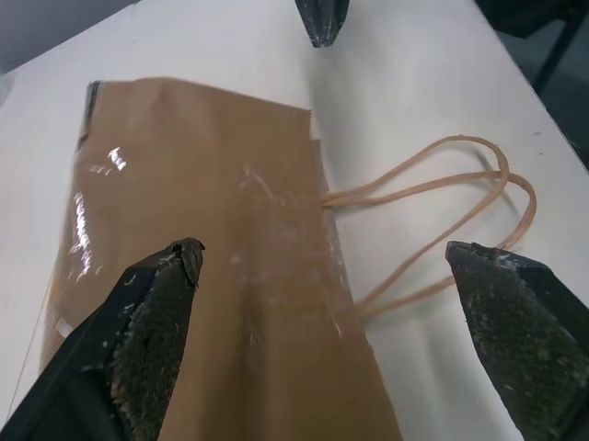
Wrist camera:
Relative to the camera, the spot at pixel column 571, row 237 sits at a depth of 6 inches.
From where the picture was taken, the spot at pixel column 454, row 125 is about 9 inches away.
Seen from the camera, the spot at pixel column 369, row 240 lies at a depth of 8 inches.
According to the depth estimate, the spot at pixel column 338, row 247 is 8 inches from the camera.
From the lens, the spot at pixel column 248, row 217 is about 7 inches away.
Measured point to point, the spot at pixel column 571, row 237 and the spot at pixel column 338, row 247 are 4 inches apart.
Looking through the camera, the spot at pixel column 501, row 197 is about 7 inches away.
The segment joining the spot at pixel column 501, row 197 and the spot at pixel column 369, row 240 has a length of 3 inches.
